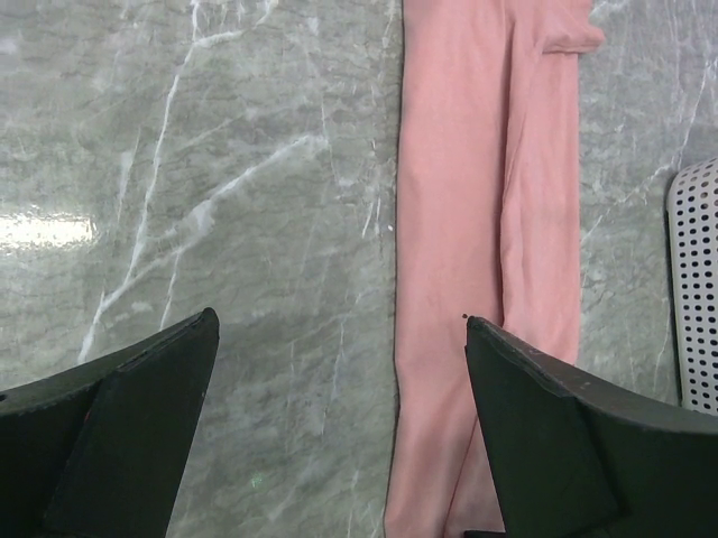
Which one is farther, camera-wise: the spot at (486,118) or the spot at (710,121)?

The spot at (710,121).

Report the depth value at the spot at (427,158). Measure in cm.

Roughly 30.9 centimeters.

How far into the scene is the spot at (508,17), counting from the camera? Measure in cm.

Roughly 33.4 centimeters.

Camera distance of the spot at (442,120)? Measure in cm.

Roughly 31.7 centimeters.

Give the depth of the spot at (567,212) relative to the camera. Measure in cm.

Roughly 38.7 centimeters.

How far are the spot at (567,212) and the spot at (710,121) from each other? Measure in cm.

Roughly 33.1 centimeters.

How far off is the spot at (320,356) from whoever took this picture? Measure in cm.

Roughly 26.4 centimeters.

